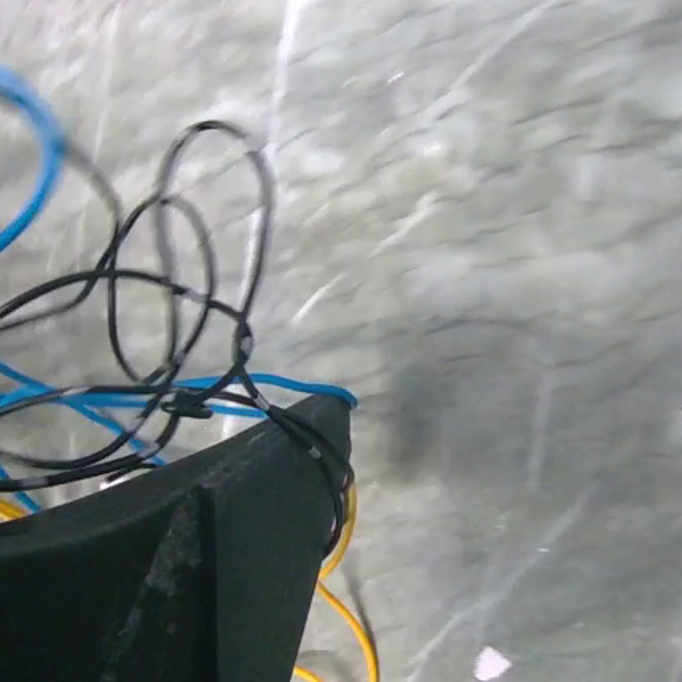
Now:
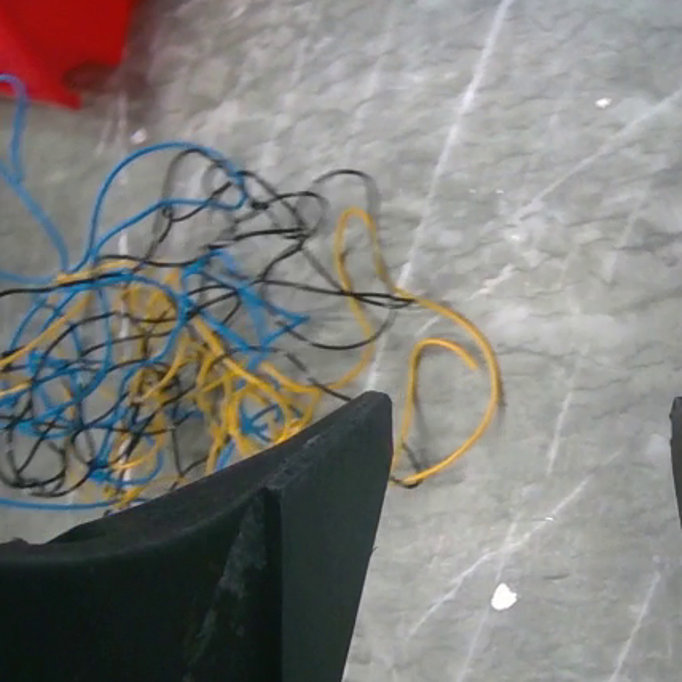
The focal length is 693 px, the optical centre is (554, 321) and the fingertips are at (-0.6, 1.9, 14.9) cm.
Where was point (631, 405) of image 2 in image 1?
[641, 376]
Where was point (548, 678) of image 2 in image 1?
out of view
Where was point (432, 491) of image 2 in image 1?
[362, 546]
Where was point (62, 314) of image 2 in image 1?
out of view
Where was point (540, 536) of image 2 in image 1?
[533, 575]
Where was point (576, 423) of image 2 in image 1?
[563, 414]
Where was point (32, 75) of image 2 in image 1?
out of view
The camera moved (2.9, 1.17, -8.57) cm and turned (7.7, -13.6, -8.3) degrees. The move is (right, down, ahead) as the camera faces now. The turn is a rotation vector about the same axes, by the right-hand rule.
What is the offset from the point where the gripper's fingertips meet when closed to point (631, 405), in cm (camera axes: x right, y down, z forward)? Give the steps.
In image 1: (641, 376)
Lens distortion: small
With the camera's turn undone = (641, 376) rotated by (-7.7, 13.6, 8.3) degrees = (803, 503)
Shift in x = 803 − 631 = 172 px
Pixels from centre = 803 − 554 = 249 px
Depth = (focal length × move right − pixels from centre × move ahead) ÷ shift = (693 × 2.9 − 249 × (-8.57)) ÷ 172 = (2009.7 − (-2133.93)) ÷ 172 = 4143.63 ÷ 172 = 24.1 cm
Right of the camera = (x − centre x) × depth ÷ focal length = (631 − 554) × 24.1 ÷ 693 = 2.7 cm
Down from the camera = (y − centre y) × depth ÷ focal length = (405 − 321) × 24.1 ÷ 693 = 2.9 cm
From the fingertips = (right, down, depth) − fingertips = (2.7, 2.9, 24.1) − (-0.6, 1.9, 14.9) = (3.3, 1.0, 9.2) cm
Between the fingers? no
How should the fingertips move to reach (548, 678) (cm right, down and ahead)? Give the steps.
In image 1: out of view, so can't triangulate
Depth by eye ≈ 24.8 cm
Right of the camera = (x − centre x) × depth ÷ focal length = (548 − 554) × 24.8 ÷ 693 = -0.2 cm
Down from the camera = (y − centre y) × depth ÷ focal length = (678 − 321) × 24.8 ÷ 693 = 12.8 cm
From the fingertips = (right, down, depth) − fingertips = (-0.2, 12.8, 24.8) − (-0.6, 1.9, 14.9) = (0.4, 10.9, 9.9) cm
Between the fingers? no
